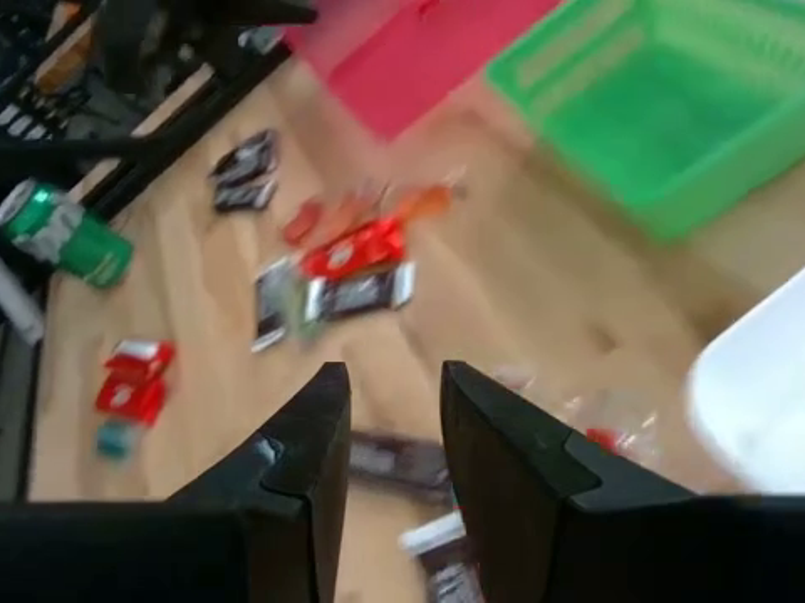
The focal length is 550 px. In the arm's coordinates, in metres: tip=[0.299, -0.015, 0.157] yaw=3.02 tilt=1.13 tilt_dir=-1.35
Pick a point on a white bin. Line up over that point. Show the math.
White bin: pixel (792, 376)
Spot straight below the gripper: (621, 555)
Gap right in the image ≈ 0.079 m
Gap up in the image ≈ 0.053 m
Image right, in the arm's axes = (cos(yaw), sin(yaw)) = (cos(3.02), sin(3.02)) = (-0.993, 0.121)
Image up, in the arm's axes = (-sin(yaw), cos(yaw)) = (-0.121, -0.993)
Move = gap right × image right + gap up × image up = 0.079 × (-0.993, 0.121) + 0.053 × (-0.121, -0.993) = (-0.085, -0.043) m
Target = tip + move = (0.299, -0.015) + (-0.085, -0.043) = (0.214, -0.058) m
Distance to move = √((-0.085)² + (-0.043)²) = 0.095 m
Lined up already (within 0.02 m)? 0.095 ≥ 0.02, so no
